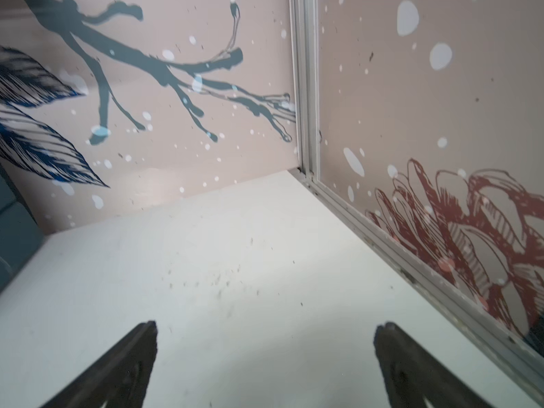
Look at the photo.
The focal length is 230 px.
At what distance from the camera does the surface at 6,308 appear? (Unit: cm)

Estimated at 28 cm.

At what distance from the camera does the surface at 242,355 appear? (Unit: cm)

Estimated at 21 cm.

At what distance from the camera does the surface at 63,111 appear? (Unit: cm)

Estimated at 40 cm.

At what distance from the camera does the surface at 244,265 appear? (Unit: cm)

Estimated at 30 cm.

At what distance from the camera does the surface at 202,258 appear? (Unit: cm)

Estimated at 32 cm.

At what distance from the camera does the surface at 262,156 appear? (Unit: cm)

Estimated at 57 cm.

